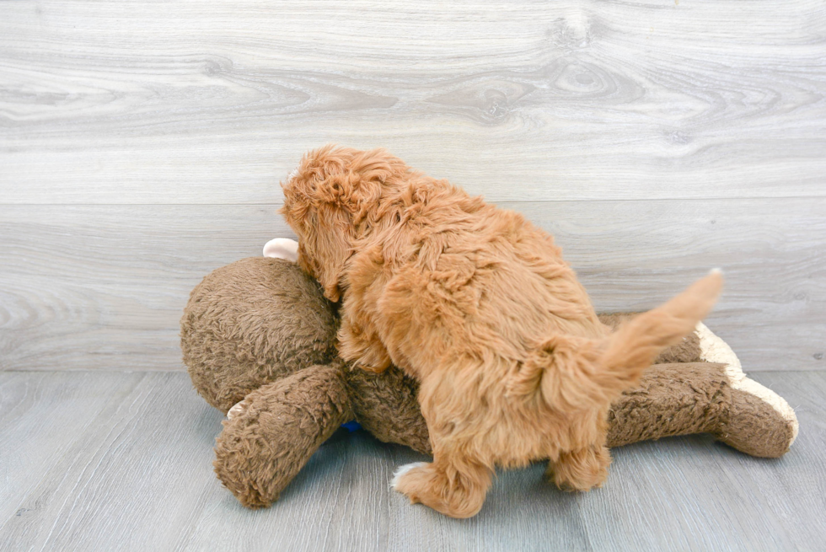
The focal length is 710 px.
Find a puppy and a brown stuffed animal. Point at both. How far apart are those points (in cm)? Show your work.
Puppy: at (473, 321), depth ≈ 54.2 cm
Brown stuffed animal: at (320, 392), depth ≈ 63.3 cm
Offset across the image ≈ 14.7 cm
Depth offset = 63.3 − 54.2 = 9.1 cm
Total distance = √(offset across the image² + depth offset²) = √(14.7² + 9.1²) = 17.3 cm
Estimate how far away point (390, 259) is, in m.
0.582
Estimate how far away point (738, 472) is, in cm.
67.2
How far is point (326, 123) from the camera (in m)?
0.745
